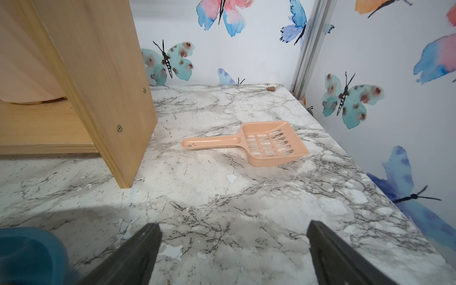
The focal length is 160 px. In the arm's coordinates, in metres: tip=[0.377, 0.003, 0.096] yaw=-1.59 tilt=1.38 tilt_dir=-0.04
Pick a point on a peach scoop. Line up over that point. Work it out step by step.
Peach scoop: pixel (269, 143)
Spot straight below the gripper: (222, 278)
Error right in the picture ≈ 0.075 m
Error up in the picture ≈ 0.175 m
Picture right, in the arm's axes = (cos(yaw), sin(yaw)) = (cos(-1.59), sin(-1.59)) = (-0.019, -1.000)
Picture up, in the arm's axes = (-sin(yaw), cos(yaw)) = (1.000, -0.019)
Move = error right × picture right + error up × picture up = 0.075 × (-0.019, -1.000) + 0.175 × (1.000, -0.019) = (0.174, -0.078) m
New position = tip + move = (0.377, 0.003) + (0.174, -0.078) = (0.551, -0.075) m
Distance to move = √(0.174² + (-0.078)²) = 0.191 m
Lined up already (within 0.02 m)? 0.191 ≥ 0.02, so no
